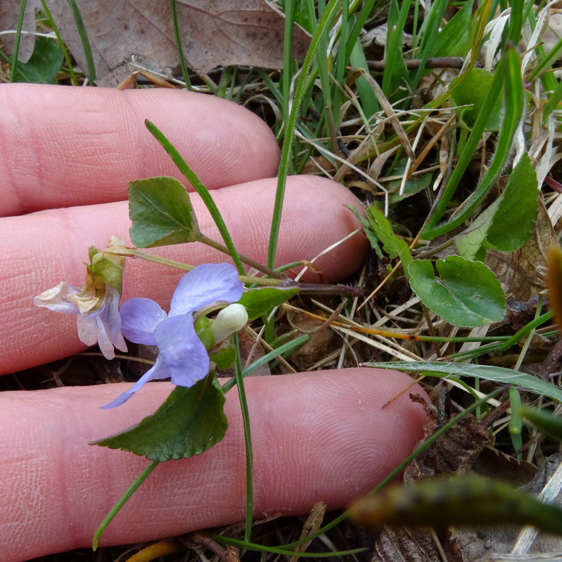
Compare the depth of the surface at (102, 280) and the surface at (113, 368); which is closer to the camera? Return JSON. -> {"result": "surface at (102, 280)"}
If you stretched a string from the green grass blade near (493, 376) straight to the slender green stem near (401, 466), how long would it be, in centimetres? Return JSON. -> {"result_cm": 1.8}
What's the depth to the slender green stem near (401, 466), in centimetres? Return JSON. -> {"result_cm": 9.9}
Compute the depth of the green grass blade near (493, 376) in camera coordinates. Answer in centimetres. Return JSON. -> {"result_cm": 9.5}
Give me the range from the camera to the surface at (465, 308). Answer in centimetres. Return JSON. -> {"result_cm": 9.9}
I need to know if the surface at (290, 451) is closer than 6 cm to the camera. Return JSON. -> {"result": false}
